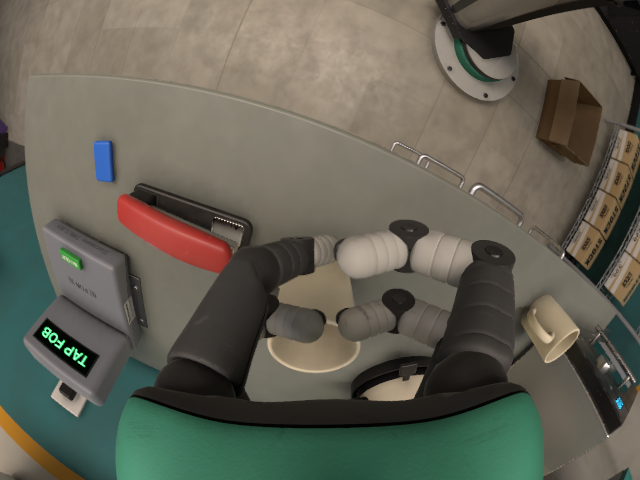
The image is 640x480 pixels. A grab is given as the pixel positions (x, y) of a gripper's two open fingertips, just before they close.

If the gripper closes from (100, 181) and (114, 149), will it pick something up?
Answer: No

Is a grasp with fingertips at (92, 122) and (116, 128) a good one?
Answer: No

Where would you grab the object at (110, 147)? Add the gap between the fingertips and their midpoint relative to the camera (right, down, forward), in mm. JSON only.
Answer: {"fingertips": [[97, 134], [116, 186]], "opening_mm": 68, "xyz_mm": [-249, -93, 203]}

